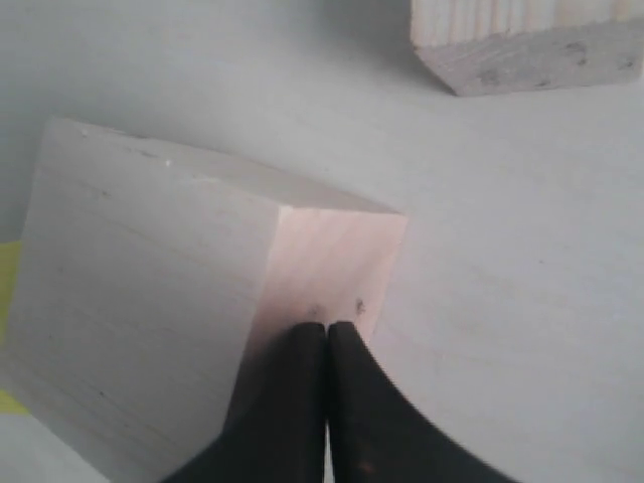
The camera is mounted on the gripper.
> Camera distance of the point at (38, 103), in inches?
10.7 inches
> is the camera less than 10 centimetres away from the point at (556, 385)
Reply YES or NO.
NO
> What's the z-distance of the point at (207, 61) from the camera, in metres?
0.216 metres
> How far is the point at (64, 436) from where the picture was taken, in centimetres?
12.9 centimetres
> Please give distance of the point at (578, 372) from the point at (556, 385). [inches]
0.3 inches
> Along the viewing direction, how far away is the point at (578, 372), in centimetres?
14.5 centimetres
